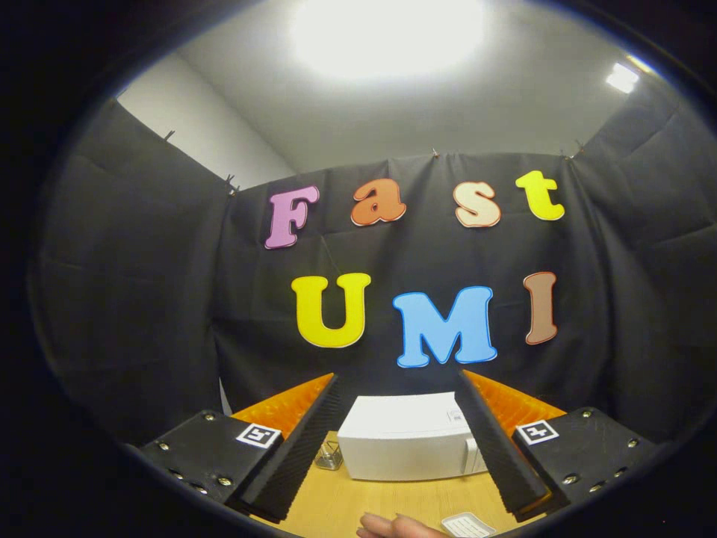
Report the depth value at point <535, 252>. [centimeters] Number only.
72.8
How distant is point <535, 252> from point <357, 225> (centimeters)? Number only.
70.3
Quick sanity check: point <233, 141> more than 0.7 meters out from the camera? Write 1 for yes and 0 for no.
1
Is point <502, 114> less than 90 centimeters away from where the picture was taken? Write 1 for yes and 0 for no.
0
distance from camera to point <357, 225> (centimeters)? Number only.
96.0
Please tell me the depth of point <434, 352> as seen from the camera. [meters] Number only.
0.739
